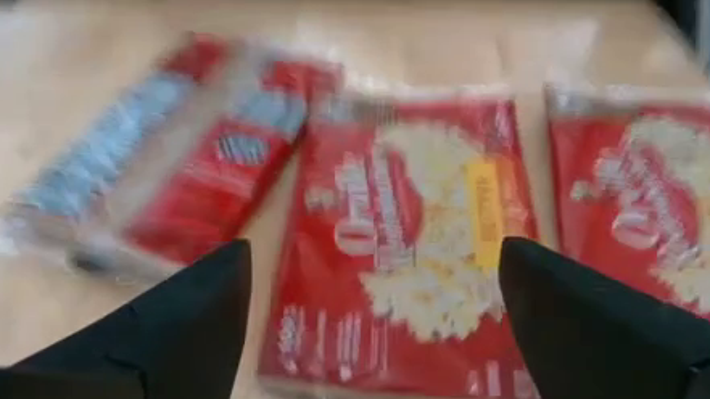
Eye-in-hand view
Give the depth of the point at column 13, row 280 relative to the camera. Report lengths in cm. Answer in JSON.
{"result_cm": 20.7}

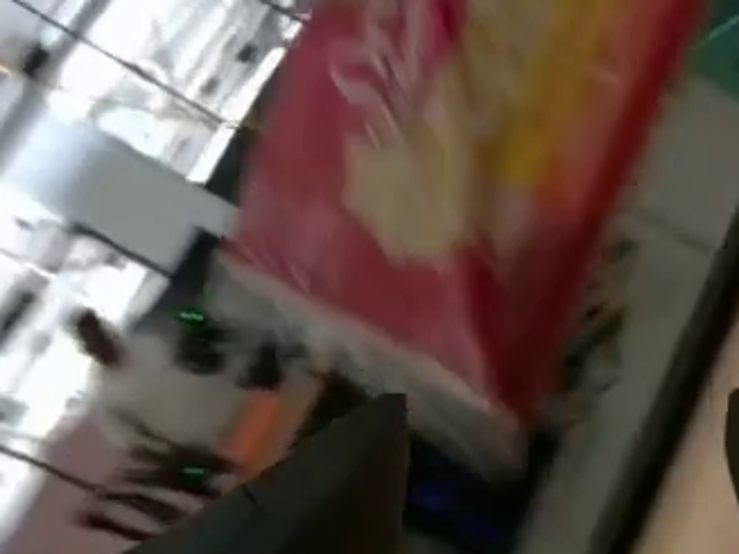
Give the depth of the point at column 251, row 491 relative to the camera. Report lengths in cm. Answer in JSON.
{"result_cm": 7.6}

